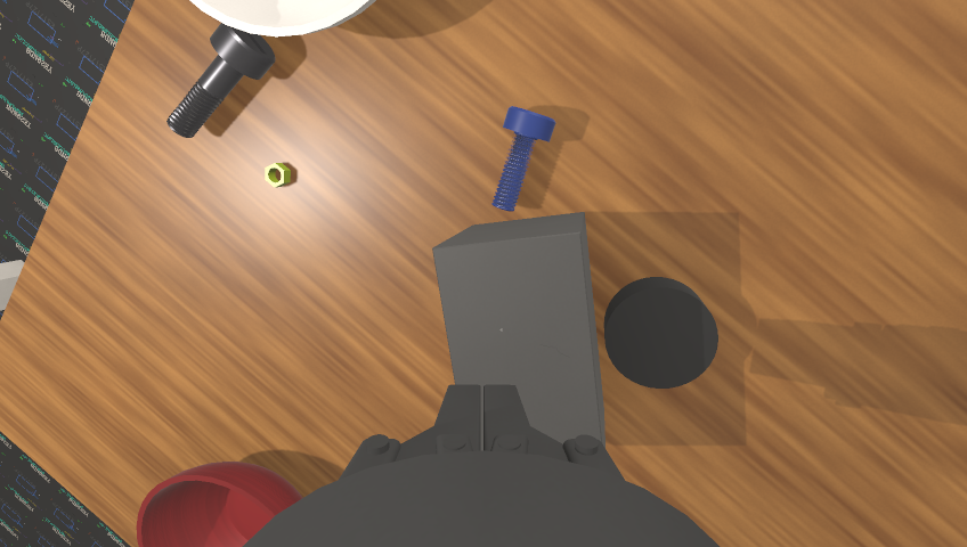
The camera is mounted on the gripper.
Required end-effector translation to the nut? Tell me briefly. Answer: Estimate: 3.8 inches left, 2.1 inches up and 4.5 inches forward.
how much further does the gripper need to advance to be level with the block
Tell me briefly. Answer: Roughly 1.3 inches ahead of the tips.
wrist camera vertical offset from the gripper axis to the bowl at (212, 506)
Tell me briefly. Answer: Roughly 5.1 inches down.
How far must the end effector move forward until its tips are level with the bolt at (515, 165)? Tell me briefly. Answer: 3.1 inches along the approach axis.
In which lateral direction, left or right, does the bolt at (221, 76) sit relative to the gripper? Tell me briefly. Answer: Left, judging by the image.
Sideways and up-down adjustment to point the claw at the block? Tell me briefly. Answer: That's 0.6 inches right and 0.6 inches up.
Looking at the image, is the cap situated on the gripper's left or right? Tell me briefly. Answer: Pretty sure it's right.
